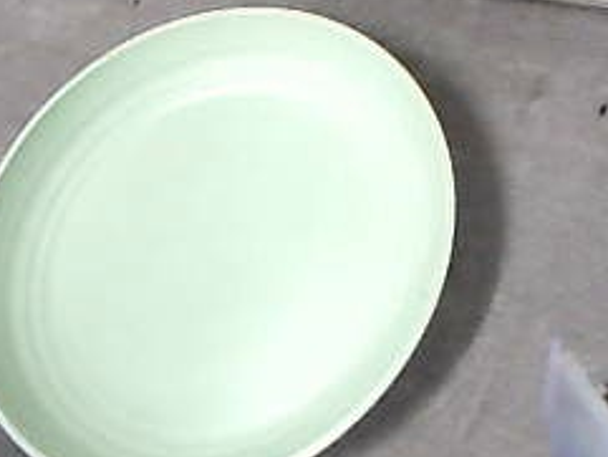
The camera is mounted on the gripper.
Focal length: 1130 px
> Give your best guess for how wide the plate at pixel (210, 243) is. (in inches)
I'd say 7.8 inches.
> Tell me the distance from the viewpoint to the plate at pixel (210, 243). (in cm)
It's about 43.8 centimeters away.
